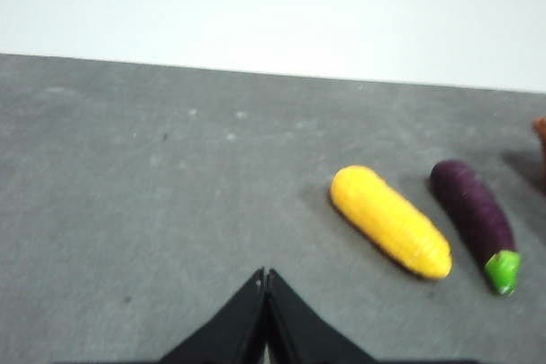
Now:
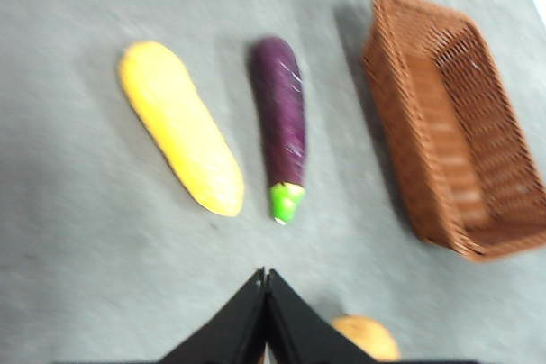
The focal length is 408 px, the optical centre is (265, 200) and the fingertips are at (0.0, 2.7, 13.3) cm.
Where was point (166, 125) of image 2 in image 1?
[369, 210]
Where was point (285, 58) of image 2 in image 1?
[462, 167]
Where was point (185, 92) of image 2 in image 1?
[381, 187]
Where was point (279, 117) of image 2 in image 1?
[472, 204]
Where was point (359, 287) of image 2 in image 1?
out of view
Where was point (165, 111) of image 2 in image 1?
[367, 200]
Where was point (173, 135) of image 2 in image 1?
[376, 215]
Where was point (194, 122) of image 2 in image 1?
[392, 204]
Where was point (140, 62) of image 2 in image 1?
[344, 176]
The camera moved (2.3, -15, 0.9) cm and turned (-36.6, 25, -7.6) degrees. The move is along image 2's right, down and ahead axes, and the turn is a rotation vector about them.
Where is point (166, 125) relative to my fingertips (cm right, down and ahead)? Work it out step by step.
Match in image 1: (369, 210)
Lens distortion: small
Corrected for the turn = (369, 210) rotated by (36.6, -25, 7.6) degrees = (202, -85)
Shift in y = -85 − 125 = -210 px
Pixels from centre = -85 − 200 = -285 px
Depth = (focal length × move down − pixels from centre × move ahead) / shift = (408 × (-15) − (-285) × 0.9) / (-210) = (-6120 − (-256.5)) / (-210) = -5863.5 / (-210) = 27.9 cm
Right of the camera = (x − centre x) × depth / focal length = (166 − 265) × 27.9 / 408 = -6.8 cm
Down from the camera = (y − centre y) × depth / focal length = (125 − 200) × 27.9 / 408 = -5.1 cm
Offset = (right, down, depth) − fingertips = (-6.8, -5.1, 27.9) − (0.0, 2.7, 13.3) = (-6.8, -7.8, 14.6) cm
Would closing now pinch that exact spot? no
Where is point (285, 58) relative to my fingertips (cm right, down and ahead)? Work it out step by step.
Match in image 1: (462, 167)
Lens distortion: small
Corrected for the turn = (462, 167) rotated by (36.6, -25, 7.6) degrees = (313, -112)
Shift in y = -112 − 58 = -170 px
Pixels from centre = -112 − 200 = -312 px
Depth = (focal length × move down − pixels from centre × move ahead) / shift = (408 × (-15) − (-312) × 0.9) / (-170) = (-6120 − (-280.8)) / (-170) = -5839.2 / (-170) = 34.3 cm
Right of the camera = (x − centre x) × depth / focal length = (285 − 265) × 34.3 / 408 = 1.7 cm
Down from the camera = (y − centre y) × depth / focal length = (58 − 200) × 34.3 / 408 = -11.9 cm
Offset = (right, down, depth) − fingertips = (1.7, -11.9, 34.3) − (0.0, 2.7, 13.3) = (1.7, -14.6, 21.0) cm
Would closing now pinch that exact spot? no
